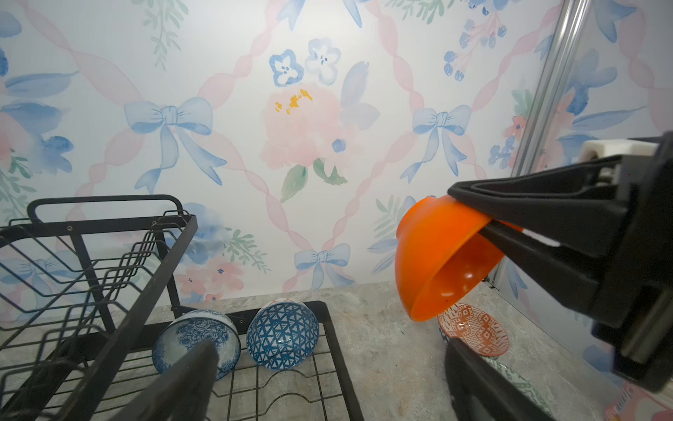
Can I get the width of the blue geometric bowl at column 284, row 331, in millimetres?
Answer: 118 mm
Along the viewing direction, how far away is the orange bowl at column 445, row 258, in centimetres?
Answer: 14.0 cm
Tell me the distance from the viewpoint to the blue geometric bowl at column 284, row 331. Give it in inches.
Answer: 15.7 in
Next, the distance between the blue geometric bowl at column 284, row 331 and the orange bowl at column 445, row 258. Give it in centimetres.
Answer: 33.8 cm
